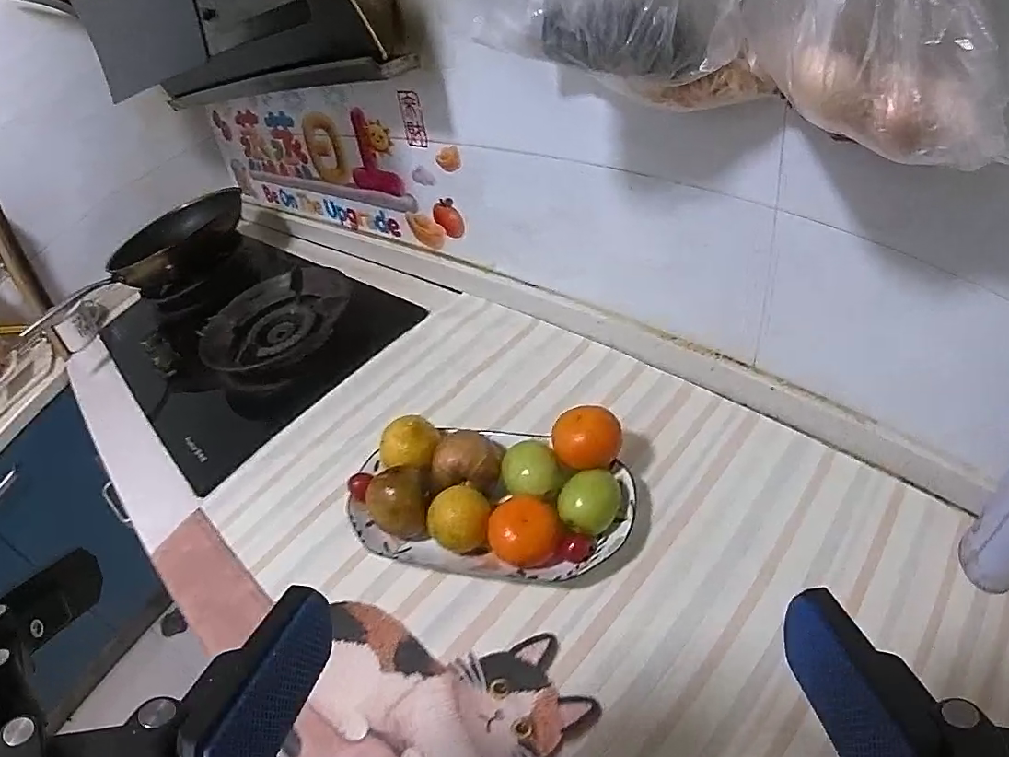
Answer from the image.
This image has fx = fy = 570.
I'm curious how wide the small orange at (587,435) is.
2.5 inches

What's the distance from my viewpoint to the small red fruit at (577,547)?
18.9 inches

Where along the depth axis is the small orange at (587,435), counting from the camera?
19.9 inches

